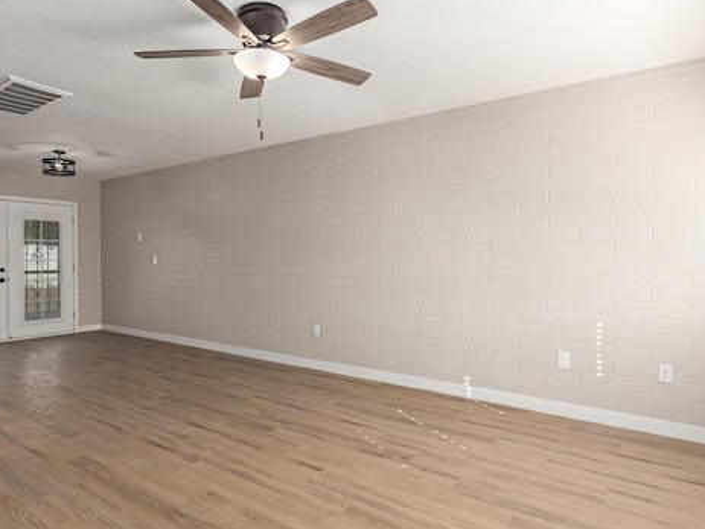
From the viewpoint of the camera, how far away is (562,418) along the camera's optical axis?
388 centimetres

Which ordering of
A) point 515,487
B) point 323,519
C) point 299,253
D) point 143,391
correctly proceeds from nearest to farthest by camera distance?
point 323,519, point 515,487, point 143,391, point 299,253

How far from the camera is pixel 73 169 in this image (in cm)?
589

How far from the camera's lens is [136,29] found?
262 centimetres

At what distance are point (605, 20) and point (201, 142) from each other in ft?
13.7

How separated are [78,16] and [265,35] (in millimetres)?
1092

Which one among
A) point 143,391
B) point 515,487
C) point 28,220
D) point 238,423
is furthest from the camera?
point 28,220

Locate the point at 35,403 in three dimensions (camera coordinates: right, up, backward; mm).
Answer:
(-2814, -1232, -3814)

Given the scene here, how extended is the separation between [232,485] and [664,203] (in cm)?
351

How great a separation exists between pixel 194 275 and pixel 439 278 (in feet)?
12.1

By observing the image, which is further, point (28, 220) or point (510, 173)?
point (28, 220)

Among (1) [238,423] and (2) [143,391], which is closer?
(1) [238,423]

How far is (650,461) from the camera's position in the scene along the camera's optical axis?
10.3 ft

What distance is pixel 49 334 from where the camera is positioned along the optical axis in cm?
704

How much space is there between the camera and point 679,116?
3.50 metres

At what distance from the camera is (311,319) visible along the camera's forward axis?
5351 millimetres

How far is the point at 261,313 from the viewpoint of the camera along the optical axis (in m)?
5.77

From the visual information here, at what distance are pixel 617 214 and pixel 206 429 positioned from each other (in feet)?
11.5

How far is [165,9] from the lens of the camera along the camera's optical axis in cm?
240

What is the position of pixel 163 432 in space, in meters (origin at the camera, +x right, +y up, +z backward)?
(-1.41, -1.24, -3.29)

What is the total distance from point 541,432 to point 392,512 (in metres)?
1.68

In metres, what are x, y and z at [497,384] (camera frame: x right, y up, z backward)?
(1.25, -1.06, -4.22)

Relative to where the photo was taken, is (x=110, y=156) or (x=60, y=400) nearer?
(x=60, y=400)
